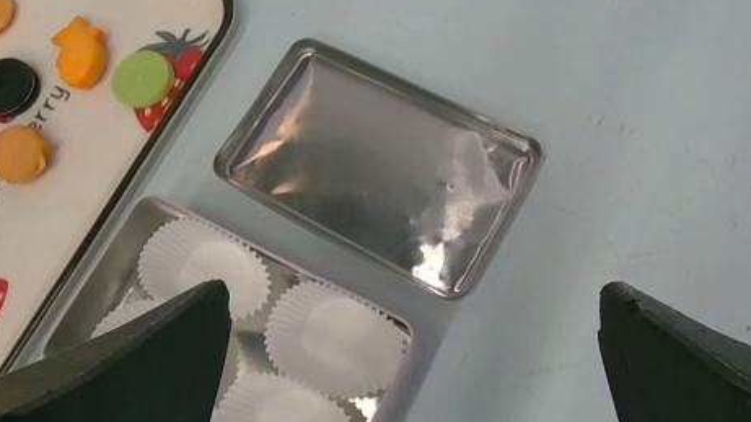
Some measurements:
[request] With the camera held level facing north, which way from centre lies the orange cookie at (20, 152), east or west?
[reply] west
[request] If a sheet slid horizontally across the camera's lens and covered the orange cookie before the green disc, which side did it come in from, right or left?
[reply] left
